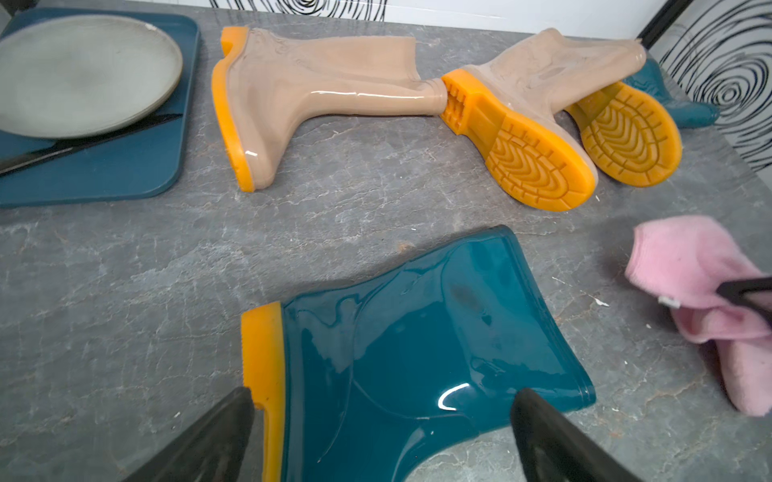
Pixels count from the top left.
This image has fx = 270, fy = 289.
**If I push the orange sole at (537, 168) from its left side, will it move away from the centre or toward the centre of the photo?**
Away from the centre.

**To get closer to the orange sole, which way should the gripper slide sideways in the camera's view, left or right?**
Right.

